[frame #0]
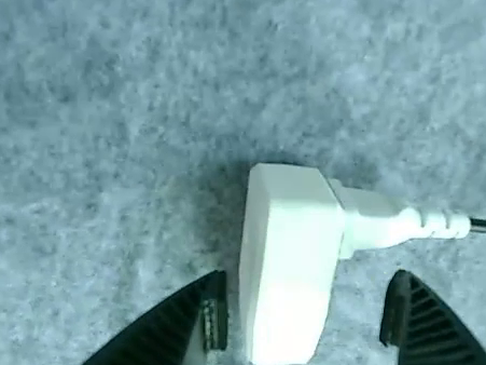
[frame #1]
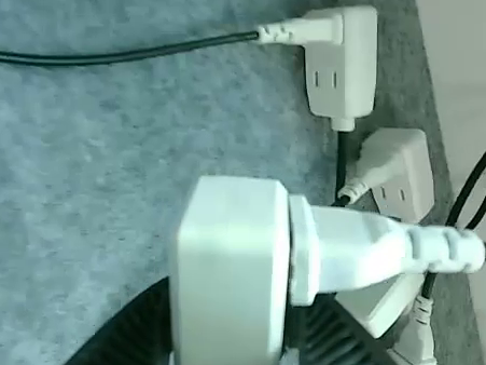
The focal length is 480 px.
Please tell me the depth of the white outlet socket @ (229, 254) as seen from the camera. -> 9.7 cm
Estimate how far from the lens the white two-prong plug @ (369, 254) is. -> 10.8 cm
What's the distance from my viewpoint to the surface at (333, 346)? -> 9.6 cm
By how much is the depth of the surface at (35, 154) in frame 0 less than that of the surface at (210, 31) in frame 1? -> 7.4 cm
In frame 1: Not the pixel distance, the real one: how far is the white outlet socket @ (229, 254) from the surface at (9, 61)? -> 10.9 cm
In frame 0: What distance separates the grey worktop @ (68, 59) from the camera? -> 12.2 cm
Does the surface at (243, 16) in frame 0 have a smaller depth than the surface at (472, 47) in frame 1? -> yes
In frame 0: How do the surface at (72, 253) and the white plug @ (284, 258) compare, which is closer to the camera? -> the white plug @ (284, 258)
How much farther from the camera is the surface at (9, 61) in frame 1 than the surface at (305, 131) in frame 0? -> 2.8 cm
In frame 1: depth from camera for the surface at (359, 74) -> 21.8 cm
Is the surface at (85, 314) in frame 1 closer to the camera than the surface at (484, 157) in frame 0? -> no
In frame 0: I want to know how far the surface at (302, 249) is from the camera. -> 10.7 cm
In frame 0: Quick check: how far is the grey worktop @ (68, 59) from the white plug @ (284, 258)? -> 7.2 cm
